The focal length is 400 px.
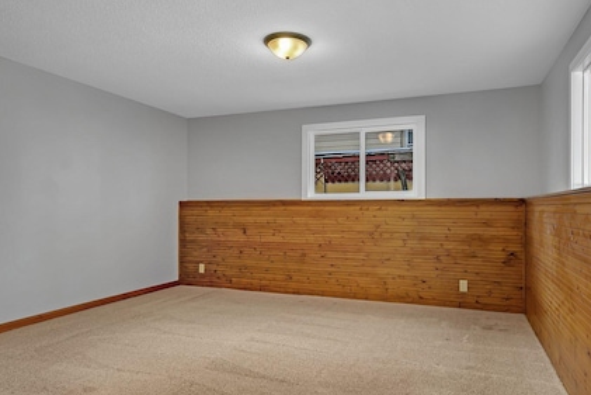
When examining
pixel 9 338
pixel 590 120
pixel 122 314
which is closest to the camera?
pixel 590 120

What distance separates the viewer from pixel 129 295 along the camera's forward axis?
15.9ft

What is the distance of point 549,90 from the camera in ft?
12.2

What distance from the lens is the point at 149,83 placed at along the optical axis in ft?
14.2

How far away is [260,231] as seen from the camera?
533cm

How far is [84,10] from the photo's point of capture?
8.96 ft

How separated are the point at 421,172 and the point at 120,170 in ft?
11.5

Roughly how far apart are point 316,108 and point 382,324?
281cm

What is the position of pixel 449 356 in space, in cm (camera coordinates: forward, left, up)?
(281, -112, -115)

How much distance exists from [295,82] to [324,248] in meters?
2.00

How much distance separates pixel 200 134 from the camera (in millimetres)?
5849

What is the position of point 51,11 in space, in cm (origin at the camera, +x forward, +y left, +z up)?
(277, 160, 122)

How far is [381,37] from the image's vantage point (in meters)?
3.05

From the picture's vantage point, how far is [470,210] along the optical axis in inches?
170

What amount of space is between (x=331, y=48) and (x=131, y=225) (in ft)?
10.5

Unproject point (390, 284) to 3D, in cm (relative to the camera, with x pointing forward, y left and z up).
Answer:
(460, -112, -102)

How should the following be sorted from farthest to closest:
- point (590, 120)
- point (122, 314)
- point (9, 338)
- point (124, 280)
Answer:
1. point (124, 280)
2. point (122, 314)
3. point (9, 338)
4. point (590, 120)

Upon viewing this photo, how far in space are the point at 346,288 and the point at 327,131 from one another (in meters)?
1.99

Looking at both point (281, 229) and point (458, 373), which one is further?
point (281, 229)

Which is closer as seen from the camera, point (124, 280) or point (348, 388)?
point (348, 388)

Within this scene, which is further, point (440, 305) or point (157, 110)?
point (157, 110)

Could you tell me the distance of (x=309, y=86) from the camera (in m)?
4.34

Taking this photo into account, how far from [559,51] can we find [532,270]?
190cm
